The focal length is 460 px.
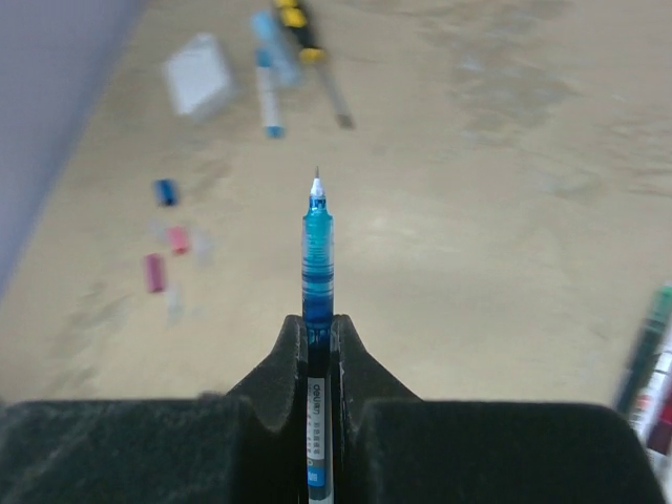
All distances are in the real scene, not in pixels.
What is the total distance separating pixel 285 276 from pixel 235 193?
118mm

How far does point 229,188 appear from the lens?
48.1cm

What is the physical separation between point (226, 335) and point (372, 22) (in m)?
0.349

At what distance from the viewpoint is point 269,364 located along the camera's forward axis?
101 millimetres

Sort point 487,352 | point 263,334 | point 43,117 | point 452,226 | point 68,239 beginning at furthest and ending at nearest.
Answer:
point 43,117, point 68,239, point 263,334, point 452,226, point 487,352

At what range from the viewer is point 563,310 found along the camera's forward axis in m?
0.310

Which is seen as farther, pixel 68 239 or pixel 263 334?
pixel 68 239

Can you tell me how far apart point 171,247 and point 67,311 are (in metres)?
0.163

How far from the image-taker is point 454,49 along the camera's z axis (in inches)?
16.55

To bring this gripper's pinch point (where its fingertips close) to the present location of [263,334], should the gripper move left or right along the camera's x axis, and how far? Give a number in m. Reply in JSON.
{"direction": "left", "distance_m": 0.060}

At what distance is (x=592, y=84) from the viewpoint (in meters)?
0.354

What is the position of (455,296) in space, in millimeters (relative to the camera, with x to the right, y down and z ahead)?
(89, 33, 343)

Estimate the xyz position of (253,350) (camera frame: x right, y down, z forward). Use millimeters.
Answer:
(-73, 87, 402)

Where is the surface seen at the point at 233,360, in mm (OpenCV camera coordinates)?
(-92, 98, 406)

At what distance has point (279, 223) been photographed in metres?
0.437

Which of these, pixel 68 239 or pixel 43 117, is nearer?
pixel 68 239

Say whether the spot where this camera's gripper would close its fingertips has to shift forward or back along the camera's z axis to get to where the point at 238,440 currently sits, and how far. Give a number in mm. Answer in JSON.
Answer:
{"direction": "back", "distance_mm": 115}

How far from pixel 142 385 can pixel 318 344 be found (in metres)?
0.387

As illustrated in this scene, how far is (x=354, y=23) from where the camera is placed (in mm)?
486

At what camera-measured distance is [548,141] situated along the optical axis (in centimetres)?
35.4

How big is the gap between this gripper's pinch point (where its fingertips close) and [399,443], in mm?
116

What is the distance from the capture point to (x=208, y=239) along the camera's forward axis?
1.540ft

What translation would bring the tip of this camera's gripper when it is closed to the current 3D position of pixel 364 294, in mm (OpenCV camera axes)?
(28, 7, 227)

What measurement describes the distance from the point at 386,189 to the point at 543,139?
12.9 centimetres

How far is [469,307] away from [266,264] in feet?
0.621

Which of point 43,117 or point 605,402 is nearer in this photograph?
point 605,402

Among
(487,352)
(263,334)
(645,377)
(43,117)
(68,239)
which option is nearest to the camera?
(645,377)
